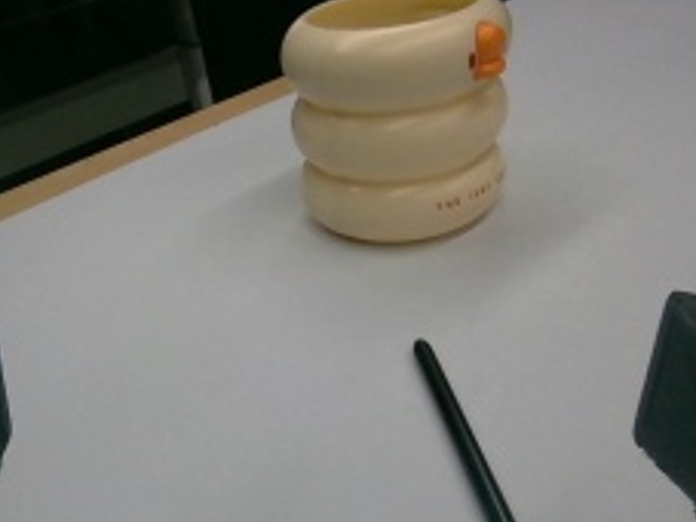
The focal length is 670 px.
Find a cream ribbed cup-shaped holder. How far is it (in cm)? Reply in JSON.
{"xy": [397, 50], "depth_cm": 27.1}
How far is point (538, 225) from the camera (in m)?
0.327
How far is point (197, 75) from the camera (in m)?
1.930
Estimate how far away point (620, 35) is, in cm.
54.6
